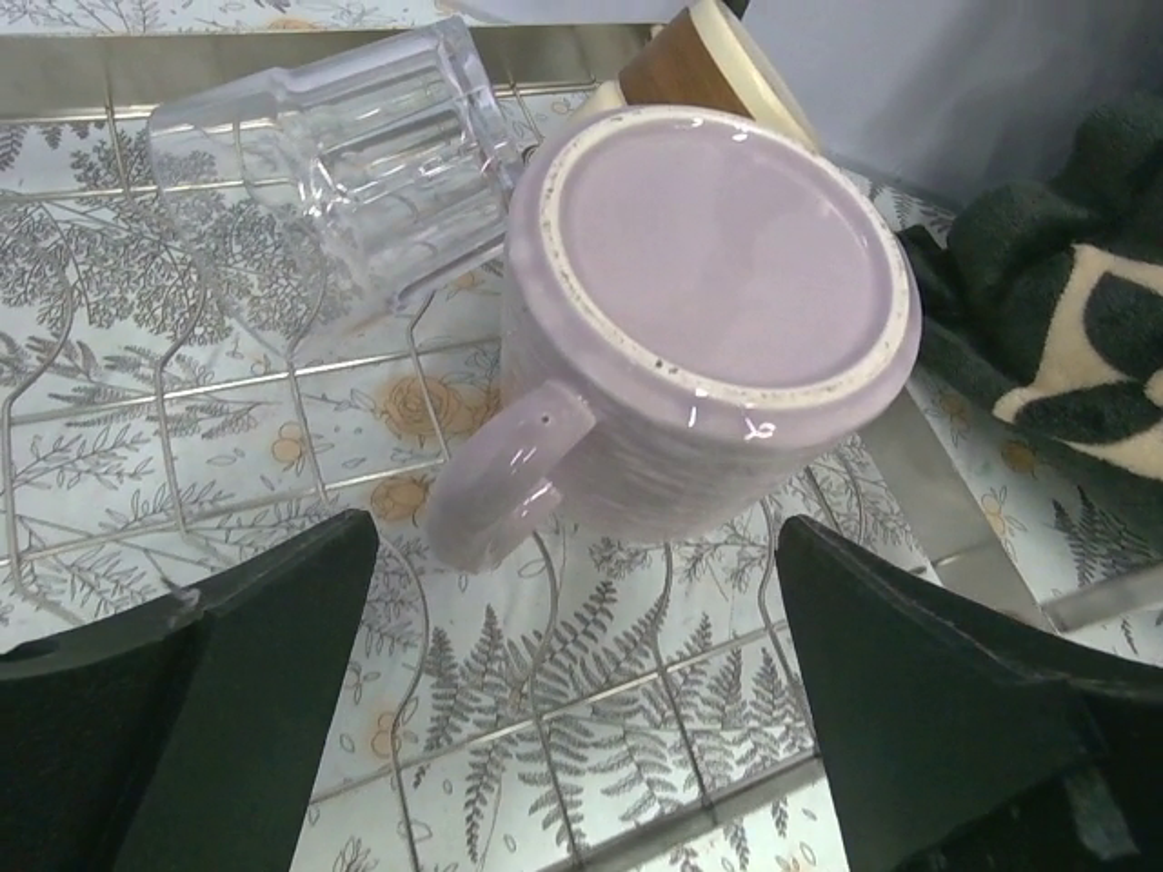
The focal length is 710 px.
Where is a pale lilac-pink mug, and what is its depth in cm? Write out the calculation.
Position in the image: (713, 307)
Edge pixels: (502, 316), (871, 419)
Span in the image = sqrt((871 - 502)^2 + (419 - 316)^2) = 383 px
Actual span: about 8.5 cm
Distance from the camera = focal length * actual span / span in the image = 710 * 8.5 / 383 = 15.8 cm
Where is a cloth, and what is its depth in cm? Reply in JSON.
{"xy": [1043, 289], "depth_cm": 28.9}
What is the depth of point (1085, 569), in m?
0.314
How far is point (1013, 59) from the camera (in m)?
0.363
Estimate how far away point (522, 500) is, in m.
0.151
